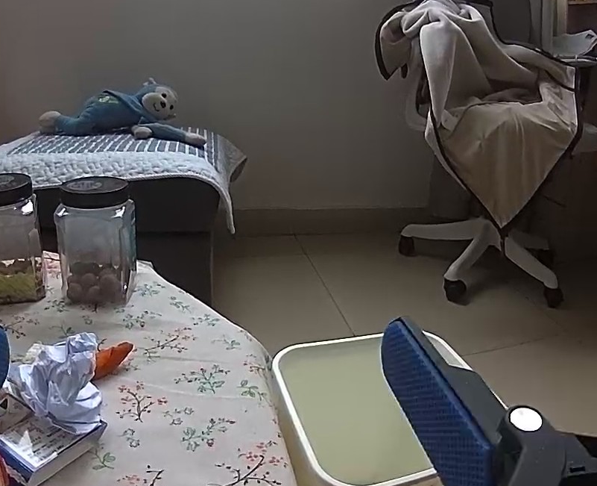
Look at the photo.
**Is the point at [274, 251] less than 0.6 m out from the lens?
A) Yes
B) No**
B

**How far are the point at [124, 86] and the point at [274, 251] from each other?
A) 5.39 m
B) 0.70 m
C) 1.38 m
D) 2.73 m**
B

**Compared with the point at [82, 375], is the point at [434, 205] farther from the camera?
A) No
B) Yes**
B

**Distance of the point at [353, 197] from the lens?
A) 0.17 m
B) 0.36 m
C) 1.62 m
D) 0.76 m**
C

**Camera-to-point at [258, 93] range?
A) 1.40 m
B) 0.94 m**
A

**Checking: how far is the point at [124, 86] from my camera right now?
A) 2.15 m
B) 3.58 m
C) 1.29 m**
C

